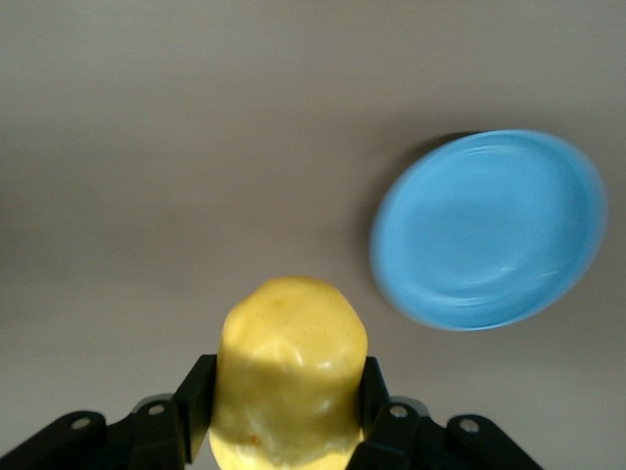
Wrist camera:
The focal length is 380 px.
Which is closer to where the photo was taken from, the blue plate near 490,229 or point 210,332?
the blue plate near 490,229
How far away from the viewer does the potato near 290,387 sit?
~12.3 centimetres
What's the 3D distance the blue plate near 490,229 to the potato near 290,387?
~28.8 centimetres
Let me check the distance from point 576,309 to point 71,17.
~53.1 centimetres
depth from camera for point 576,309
~39.4 centimetres
